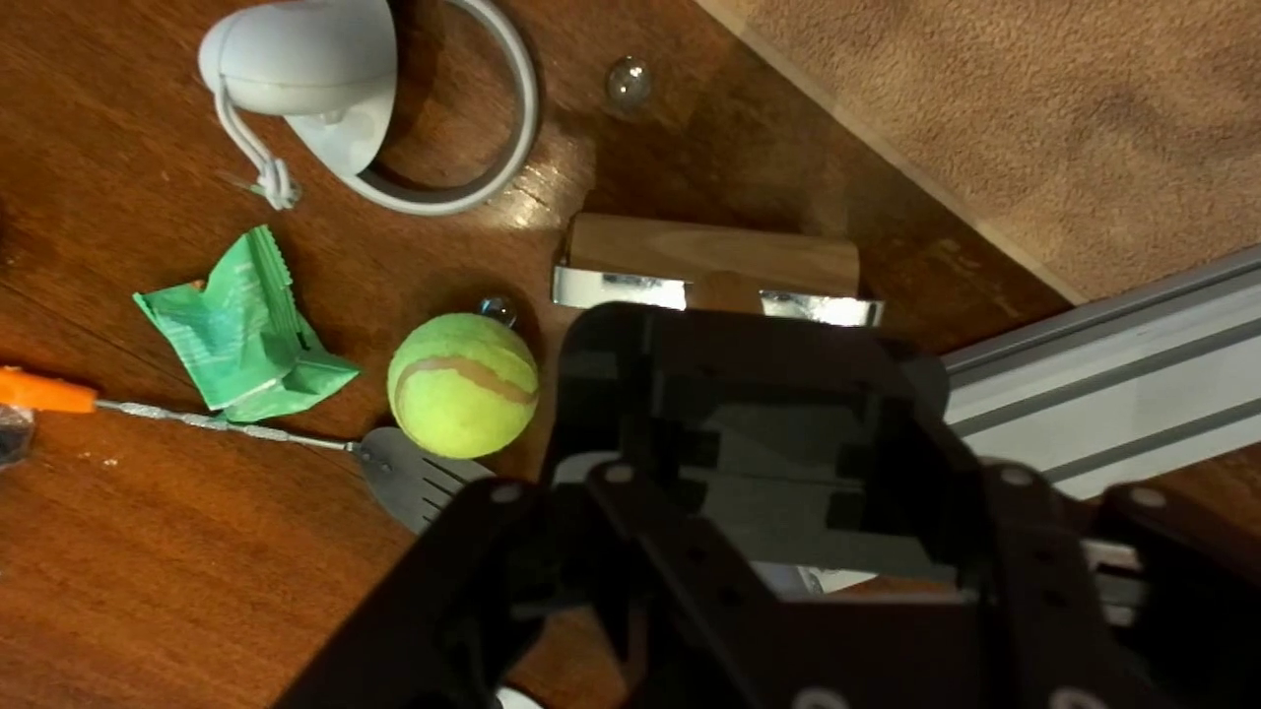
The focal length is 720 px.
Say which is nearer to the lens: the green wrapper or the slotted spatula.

green wrapper

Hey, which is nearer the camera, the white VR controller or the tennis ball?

white VR controller

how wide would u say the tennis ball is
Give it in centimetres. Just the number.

6.2

